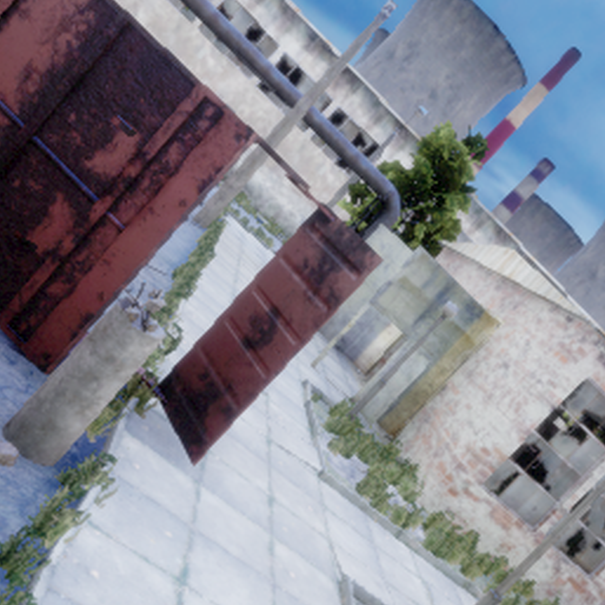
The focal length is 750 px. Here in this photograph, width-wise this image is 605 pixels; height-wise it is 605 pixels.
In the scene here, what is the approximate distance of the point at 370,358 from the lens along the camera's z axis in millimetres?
23681

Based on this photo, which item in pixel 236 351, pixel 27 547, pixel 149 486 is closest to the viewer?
pixel 27 547

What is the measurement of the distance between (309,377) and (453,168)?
48.3 feet

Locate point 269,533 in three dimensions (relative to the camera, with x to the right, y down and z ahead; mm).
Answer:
(-334, 2633, 8417)

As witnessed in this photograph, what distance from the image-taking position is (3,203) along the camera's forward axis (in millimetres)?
8240

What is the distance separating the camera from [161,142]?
7.71 metres

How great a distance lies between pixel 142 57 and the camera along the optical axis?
26.2 ft

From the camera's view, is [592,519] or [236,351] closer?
[236,351]

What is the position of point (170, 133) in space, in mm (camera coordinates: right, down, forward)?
(-1168, -1547, 7695)

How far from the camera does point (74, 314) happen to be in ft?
25.4

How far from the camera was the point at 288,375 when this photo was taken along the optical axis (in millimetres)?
16076

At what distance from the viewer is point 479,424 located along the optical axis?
15129 mm

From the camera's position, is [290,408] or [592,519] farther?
[592,519]

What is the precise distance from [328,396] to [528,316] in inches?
196

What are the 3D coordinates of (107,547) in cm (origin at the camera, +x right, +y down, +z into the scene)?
(-149, 195, 602)

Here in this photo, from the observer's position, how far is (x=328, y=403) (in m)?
16.5

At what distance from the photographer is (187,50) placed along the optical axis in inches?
1793

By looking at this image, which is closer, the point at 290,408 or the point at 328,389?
the point at 290,408

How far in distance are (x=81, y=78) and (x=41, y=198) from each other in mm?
1235

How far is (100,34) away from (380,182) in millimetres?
20387

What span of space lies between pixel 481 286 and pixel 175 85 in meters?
14.6

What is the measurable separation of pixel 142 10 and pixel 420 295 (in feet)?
109

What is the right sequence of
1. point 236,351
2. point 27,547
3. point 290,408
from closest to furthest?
1. point 27,547
2. point 236,351
3. point 290,408
